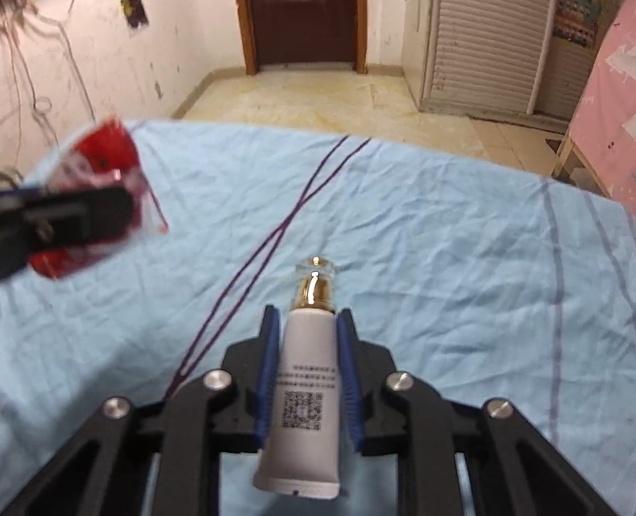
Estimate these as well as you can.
[INFO] less depth (the surface at (132, 194) vs the surface at (309, 494)): surface at (309, 494)
[INFO] deeper of the surface at (283, 317) and the surface at (245, 425): surface at (283, 317)
[INFO] the surface at (532, 68) distance from lens (centimeters): 139.6
[INFO] depth of the surface at (58, 178) (centimeters): 9.1
[INFO] the surface at (243, 202) camera range (centimeters): 20.3
[INFO] the surface at (245, 425) → the surface at (132, 194) length (centimeters): 8.7
